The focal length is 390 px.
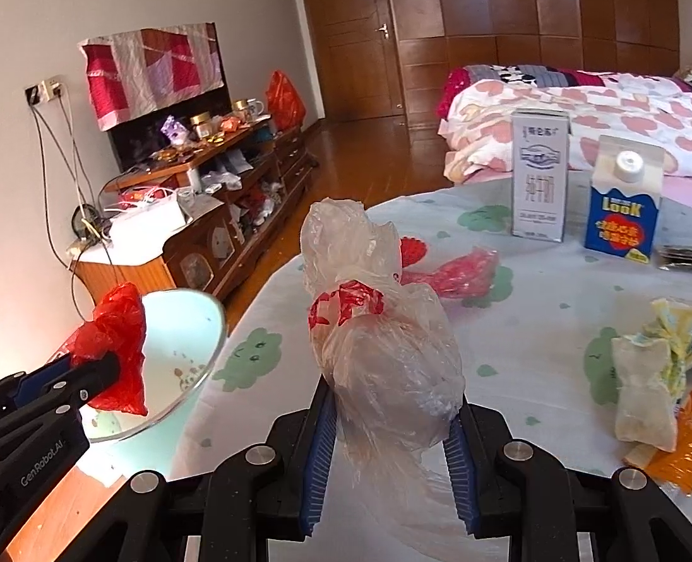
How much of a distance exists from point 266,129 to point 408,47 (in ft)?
6.206

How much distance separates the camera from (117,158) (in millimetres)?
1270

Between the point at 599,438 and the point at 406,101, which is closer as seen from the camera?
the point at 599,438

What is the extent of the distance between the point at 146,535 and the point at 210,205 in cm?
132.1

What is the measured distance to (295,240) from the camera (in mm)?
1805

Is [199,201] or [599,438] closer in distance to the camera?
[599,438]

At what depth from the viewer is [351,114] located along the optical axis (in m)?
3.866

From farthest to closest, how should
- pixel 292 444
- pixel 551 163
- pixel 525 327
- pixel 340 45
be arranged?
pixel 340 45 > pixel 551 163 > pixel 525 327 > pixel 292 444

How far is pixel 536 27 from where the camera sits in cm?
246.1

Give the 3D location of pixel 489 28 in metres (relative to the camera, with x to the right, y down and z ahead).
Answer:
(1.138, -2.122, 2.600)

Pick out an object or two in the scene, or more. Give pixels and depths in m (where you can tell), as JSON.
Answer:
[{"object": "clear bag", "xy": [381, 349]}, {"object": "wrappers", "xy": [679, 368], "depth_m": 0.170}]

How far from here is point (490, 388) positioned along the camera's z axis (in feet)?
0.769

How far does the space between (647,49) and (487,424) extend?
3.986 m

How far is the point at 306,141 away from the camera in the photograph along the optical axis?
3.430 meters

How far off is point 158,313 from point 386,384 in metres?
0.423

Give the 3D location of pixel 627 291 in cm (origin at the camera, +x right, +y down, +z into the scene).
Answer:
(23.9, 0.8, 27.0)

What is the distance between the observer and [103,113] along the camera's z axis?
1.106 metres

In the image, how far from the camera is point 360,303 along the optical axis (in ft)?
0.361
